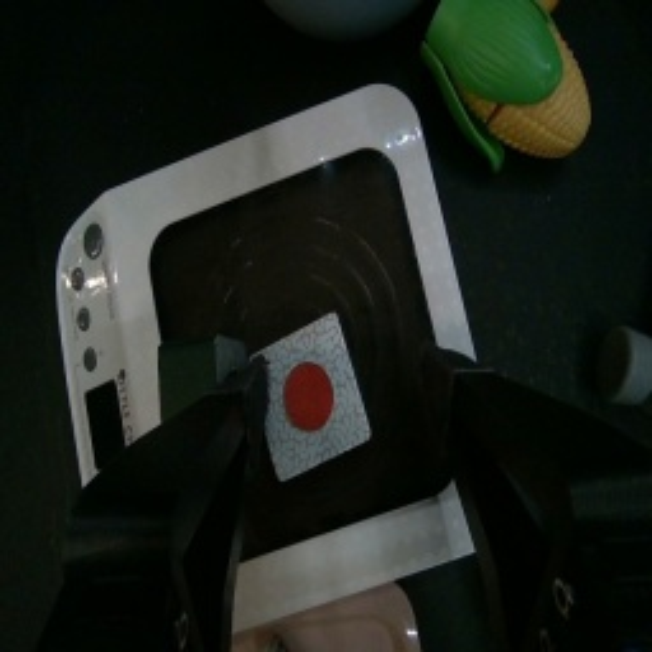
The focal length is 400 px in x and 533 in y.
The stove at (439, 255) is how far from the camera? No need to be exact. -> ~0.17 m
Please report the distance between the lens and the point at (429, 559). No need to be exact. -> ~0.16 m
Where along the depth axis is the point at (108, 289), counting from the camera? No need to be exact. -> ~0.18 m
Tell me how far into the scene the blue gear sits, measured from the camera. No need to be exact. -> Not in this picture
